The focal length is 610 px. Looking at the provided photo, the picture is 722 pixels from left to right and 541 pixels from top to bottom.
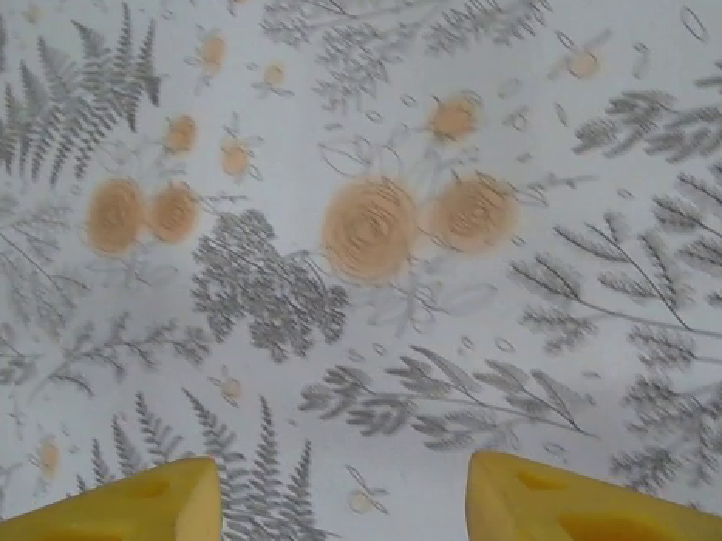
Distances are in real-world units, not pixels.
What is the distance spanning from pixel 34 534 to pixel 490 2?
0.743 ft

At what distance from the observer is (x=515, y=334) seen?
212mm

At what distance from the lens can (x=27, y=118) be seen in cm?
35.2

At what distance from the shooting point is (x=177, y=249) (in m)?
0.286

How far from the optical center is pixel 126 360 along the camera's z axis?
29.3cm

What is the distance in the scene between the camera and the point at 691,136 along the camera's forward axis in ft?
0.638

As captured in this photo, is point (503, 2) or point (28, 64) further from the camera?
point (28, 64)

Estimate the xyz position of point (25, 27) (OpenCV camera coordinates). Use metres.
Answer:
(-0.210, -0.153, 0.364)

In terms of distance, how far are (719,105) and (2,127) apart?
1.243 feet

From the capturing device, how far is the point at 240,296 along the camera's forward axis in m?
0.266

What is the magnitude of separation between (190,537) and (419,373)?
6.10 inches

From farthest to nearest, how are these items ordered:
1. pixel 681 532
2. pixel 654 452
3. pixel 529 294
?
pixel 529 294 → pixel 654 452 → pixel 681 532

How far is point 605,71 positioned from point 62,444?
0.992 feet

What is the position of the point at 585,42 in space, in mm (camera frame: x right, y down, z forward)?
(79, -80, 212)

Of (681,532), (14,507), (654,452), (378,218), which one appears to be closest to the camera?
(681,532)

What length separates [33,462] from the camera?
1.031 feet

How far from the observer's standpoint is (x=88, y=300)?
310mm

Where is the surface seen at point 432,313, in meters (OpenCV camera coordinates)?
(0.026, 0.016, 0.226)

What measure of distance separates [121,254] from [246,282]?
3.20 inches

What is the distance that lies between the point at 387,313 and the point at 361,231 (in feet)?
0.114

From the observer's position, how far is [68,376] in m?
0.310

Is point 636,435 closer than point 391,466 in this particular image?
Yes

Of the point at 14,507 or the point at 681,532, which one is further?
the point at 14,507
